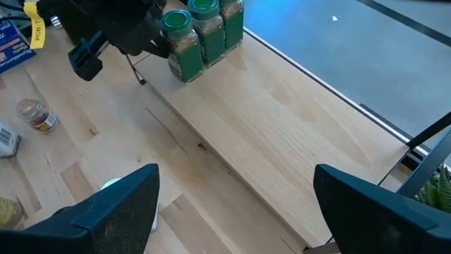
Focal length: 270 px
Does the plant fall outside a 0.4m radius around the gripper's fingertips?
No.
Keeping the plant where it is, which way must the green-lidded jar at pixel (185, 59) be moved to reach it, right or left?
Right.
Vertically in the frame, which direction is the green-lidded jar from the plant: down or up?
Up.
